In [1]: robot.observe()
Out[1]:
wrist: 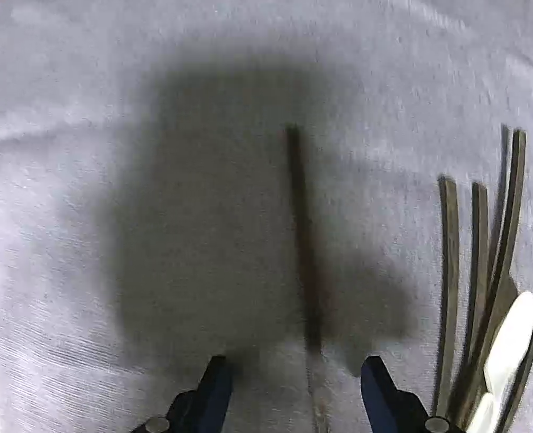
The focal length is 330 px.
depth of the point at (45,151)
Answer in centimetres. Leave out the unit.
13.9
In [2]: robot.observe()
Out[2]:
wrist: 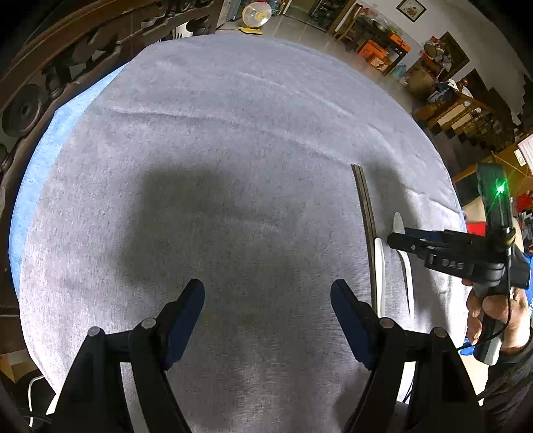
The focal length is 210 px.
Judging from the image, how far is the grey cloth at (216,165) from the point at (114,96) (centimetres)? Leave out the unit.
16.8
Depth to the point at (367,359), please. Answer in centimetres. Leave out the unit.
6.2
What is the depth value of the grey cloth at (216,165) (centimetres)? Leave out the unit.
17.0
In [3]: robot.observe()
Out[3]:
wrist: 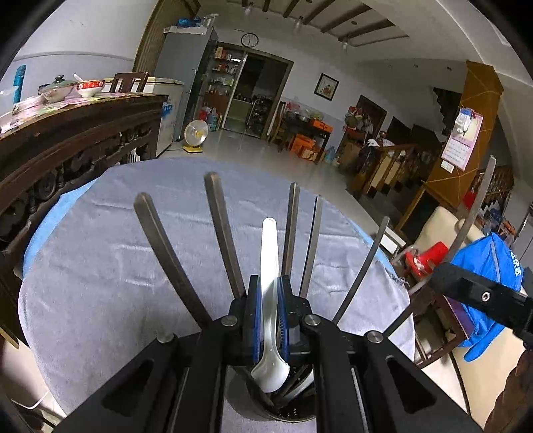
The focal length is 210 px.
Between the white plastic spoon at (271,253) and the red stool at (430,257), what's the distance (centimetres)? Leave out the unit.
182.0
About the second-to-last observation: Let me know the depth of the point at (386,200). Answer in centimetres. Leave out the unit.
23.7
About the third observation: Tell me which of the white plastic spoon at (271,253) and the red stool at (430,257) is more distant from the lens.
red stool
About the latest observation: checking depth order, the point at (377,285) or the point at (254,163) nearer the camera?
point at (377,285)
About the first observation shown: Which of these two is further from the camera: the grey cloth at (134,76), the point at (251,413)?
grey cloth at (134,76)
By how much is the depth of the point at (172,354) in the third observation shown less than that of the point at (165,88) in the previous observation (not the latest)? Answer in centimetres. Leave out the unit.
11.8
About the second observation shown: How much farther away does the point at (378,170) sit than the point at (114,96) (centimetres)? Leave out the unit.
9.8
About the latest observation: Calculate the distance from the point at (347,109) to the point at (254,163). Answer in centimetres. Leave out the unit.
309.7
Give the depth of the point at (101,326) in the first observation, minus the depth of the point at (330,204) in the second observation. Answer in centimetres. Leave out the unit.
-7.7
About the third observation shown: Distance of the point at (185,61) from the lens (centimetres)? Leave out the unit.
192.2
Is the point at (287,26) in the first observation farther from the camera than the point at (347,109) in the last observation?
no
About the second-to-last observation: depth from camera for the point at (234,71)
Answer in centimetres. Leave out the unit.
22.3
